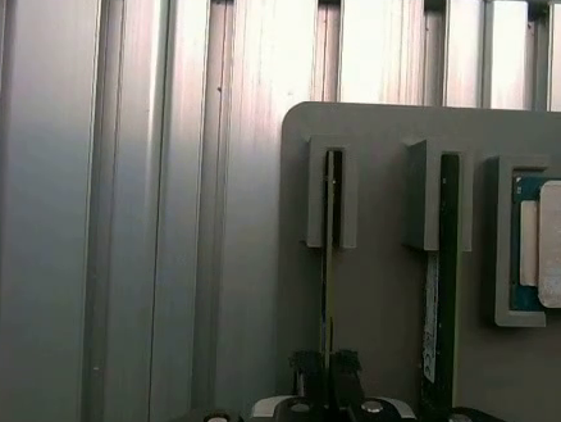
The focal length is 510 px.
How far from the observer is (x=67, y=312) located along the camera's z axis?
185mm

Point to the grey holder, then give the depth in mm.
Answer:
(382,312), 178 mm

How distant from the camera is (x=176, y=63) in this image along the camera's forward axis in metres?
0.18

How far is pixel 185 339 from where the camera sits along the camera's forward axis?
18.5 cm

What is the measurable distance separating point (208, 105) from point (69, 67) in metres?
0.05

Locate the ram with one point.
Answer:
(331,259)

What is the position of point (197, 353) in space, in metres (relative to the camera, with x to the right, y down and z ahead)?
(-0.030, 0.051, 0.186)

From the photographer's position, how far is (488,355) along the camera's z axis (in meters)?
0.18

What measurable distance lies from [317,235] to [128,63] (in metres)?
0.10

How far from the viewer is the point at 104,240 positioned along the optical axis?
18.6cm

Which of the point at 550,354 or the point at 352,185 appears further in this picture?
the point at 550,354

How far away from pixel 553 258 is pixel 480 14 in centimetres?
9.4

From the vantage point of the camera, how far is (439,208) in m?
0.16

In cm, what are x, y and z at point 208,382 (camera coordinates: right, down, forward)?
(-2.6, 6.2, 18.6)

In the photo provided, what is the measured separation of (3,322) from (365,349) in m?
0.13

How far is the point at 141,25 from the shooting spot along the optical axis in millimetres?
186

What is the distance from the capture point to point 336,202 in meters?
0.16

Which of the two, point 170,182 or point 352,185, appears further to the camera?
point 170,182

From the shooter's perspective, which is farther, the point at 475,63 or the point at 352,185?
the point at 475,63
